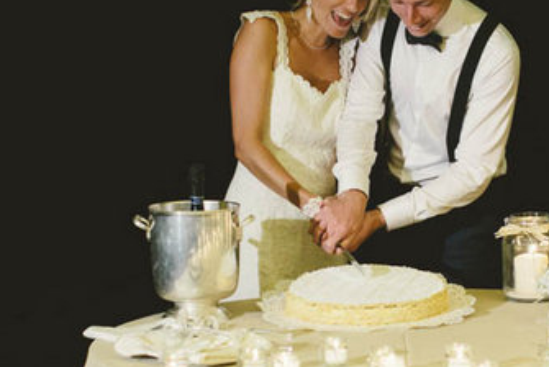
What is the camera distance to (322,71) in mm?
3210

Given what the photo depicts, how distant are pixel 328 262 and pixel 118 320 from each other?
1357 mm

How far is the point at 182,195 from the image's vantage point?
3.93 metres

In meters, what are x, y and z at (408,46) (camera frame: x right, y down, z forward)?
(0.39, -0.39, 3.05)

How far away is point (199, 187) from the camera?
95.0 inches

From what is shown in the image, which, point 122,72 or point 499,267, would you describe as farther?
point 122,72

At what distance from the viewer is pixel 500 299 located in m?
2.52

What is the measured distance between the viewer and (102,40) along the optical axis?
12.8 feet

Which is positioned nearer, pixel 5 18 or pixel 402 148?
pixel 402 148

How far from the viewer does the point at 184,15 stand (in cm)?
382

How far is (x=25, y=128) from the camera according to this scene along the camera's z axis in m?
4.02

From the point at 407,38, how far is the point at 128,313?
1.83 metres

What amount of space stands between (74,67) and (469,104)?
1598mm

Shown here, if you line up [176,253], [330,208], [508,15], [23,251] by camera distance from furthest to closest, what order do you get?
[23,251] → [508,15] → [330,208] → [176,253]

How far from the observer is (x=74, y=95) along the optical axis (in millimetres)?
3968

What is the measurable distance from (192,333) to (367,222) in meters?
0.92

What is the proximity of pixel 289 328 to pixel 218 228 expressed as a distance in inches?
10.3

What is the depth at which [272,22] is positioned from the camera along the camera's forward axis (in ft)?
10.3

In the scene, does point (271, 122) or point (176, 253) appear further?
point (271, 122)

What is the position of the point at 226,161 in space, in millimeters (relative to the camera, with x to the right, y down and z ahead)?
(-168, -78, 3869)

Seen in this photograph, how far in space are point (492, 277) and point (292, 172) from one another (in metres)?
0.68

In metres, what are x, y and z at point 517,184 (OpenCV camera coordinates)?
(0.76, 0.00, 3.27)

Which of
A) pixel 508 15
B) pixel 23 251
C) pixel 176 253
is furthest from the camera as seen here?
pixel 23 251
